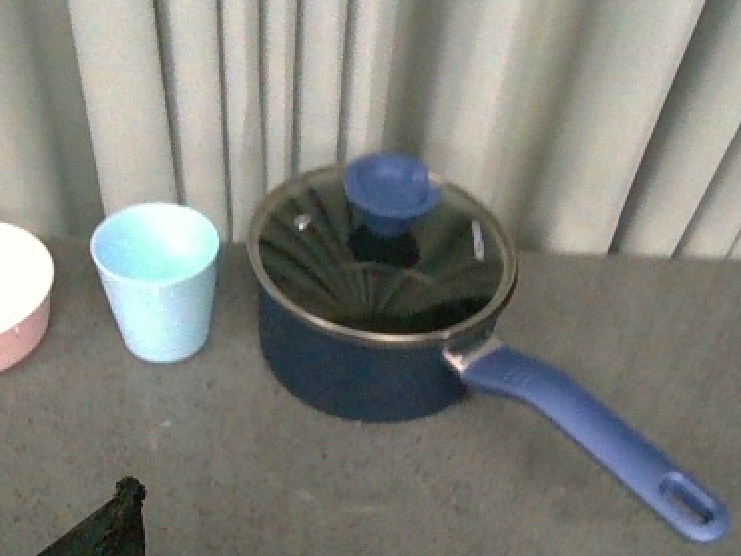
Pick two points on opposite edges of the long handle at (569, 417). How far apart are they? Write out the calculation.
True span ≈ 16.6 cm
Edges: (473, 349), (726, 527)
Apparent span = √((726 - 473)² + (527 - 349)²) = 309 px
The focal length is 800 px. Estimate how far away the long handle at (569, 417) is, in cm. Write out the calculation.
Distance from the camera = focal length · true span / apparent span = 800 · 16.6 / 309 = 43.0 cm
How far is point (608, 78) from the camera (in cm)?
54.1
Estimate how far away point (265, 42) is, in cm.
49.8
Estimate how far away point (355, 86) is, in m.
0.524
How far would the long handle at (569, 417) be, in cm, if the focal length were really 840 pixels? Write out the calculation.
Distance from the camera = focal length · true span / apparent span = 840 · 16.6 / 309 = 45.1 cm
